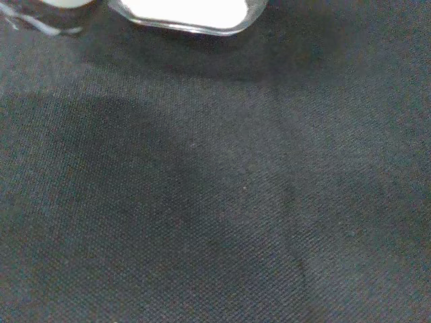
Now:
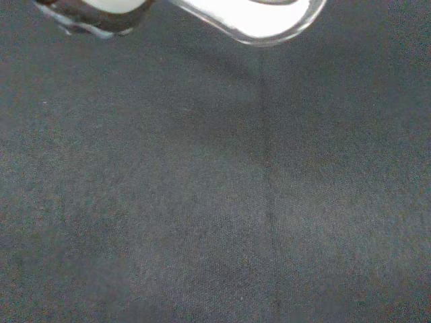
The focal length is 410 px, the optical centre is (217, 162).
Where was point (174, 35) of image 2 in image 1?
out of view
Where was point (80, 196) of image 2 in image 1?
[30, 83]
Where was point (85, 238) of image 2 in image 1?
[40, 133]
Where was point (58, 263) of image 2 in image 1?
[6, 163]
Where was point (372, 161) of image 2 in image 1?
[400, 25]
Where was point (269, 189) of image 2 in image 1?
[272, 64]
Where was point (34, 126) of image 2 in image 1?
out of view
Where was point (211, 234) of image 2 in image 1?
[202, 120]
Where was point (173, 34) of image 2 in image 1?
out of view
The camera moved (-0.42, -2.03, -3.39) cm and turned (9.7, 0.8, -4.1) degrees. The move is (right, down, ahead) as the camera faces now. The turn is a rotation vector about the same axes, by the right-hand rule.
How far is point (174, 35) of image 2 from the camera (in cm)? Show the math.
In image 1: out of view, so can't triangulate
Depth ≈ 25.8 cm
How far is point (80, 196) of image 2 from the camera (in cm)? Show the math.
In image 1: (30, 83)
Lens distortion: small
With the camera's turn undone = (30, 83) rotated by (-9.7, -0.8, 4.1) degrees = (31, 140)
Disparity in y = 140 - 196 = -56 px
Pixels from centre = 140 - 162 = -22 px
Depth = (focal length * move down - pixels from centre * move ahead) / disparity = (410 * (-2.03) - (-22) * (-3.39)) / (-56) = (-832.3 - 74.58) / (-56) = -906.88 / (-56) = 16.2 cm
